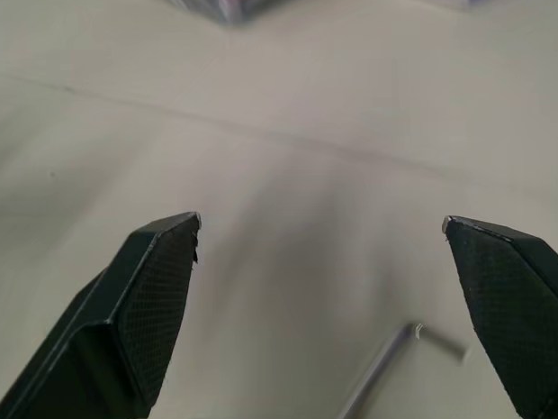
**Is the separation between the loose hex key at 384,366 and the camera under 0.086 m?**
No

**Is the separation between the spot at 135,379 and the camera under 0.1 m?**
Yes

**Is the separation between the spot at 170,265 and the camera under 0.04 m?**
No

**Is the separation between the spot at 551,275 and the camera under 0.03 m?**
No

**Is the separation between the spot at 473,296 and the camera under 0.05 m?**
No

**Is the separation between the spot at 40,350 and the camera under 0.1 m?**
Yes

